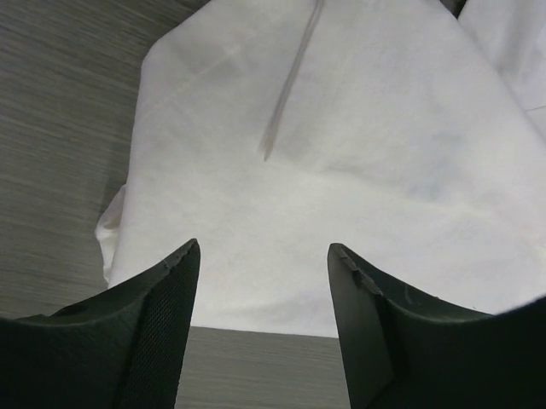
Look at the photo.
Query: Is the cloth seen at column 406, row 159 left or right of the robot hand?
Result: right
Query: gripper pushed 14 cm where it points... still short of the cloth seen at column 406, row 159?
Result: No.
